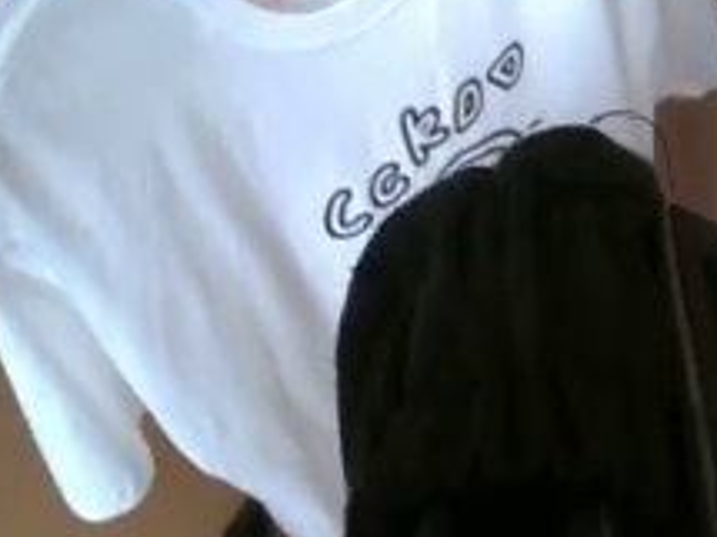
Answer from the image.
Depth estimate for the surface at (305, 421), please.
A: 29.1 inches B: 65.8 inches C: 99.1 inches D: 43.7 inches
A: 29.1 inches
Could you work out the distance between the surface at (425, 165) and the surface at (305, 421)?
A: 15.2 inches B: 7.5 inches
B: 7.5 inches
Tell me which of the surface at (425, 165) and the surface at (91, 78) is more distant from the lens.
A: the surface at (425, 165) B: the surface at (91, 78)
A: the surface at (425, 165)
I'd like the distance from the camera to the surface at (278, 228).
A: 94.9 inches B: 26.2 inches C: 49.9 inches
B: 26.2 inches
